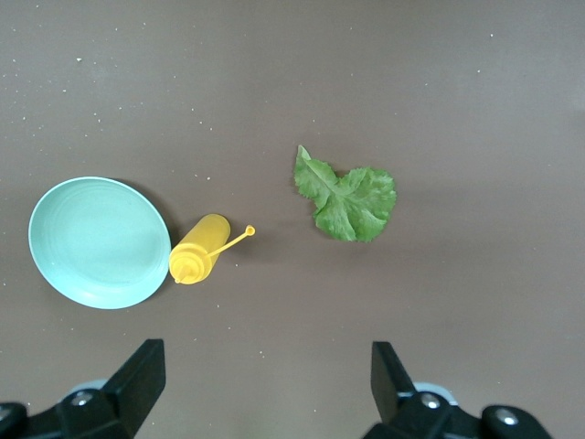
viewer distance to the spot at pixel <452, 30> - 46.3 cm.
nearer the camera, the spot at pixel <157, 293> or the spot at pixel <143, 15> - The spot at pixel <143, 15>.
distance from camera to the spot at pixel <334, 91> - 47.9 cm.
